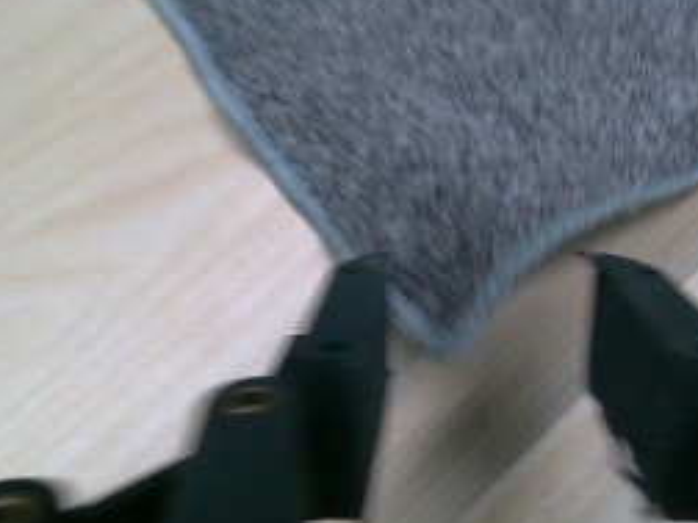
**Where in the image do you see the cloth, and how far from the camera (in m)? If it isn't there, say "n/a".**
(547, 95), 0.158 m

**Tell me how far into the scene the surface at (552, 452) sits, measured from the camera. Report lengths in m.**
0.118

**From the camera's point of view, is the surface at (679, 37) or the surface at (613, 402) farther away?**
surface at (679, 37)

